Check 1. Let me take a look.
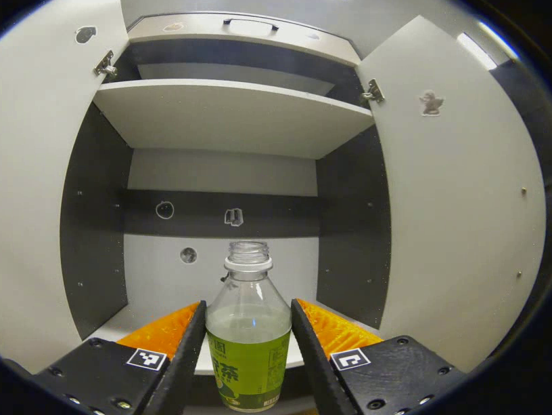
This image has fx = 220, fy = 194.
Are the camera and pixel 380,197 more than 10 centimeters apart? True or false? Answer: true
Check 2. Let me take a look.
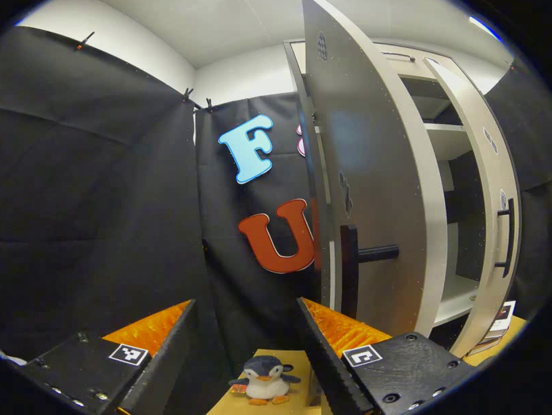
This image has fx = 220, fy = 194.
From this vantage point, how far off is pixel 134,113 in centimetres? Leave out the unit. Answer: 58.2
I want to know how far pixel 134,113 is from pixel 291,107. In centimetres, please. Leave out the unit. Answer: 71.7
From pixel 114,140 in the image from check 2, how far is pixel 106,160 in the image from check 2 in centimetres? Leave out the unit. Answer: 8.5
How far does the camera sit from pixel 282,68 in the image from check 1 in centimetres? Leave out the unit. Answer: 37.0
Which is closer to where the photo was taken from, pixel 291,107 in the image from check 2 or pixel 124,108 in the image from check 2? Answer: pixel 124,108 in the image from check 2
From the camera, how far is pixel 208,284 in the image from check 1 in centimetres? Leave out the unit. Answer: 44.2
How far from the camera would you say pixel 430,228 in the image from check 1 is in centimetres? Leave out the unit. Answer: 23.1
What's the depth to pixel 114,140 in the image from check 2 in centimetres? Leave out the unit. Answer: 51.6
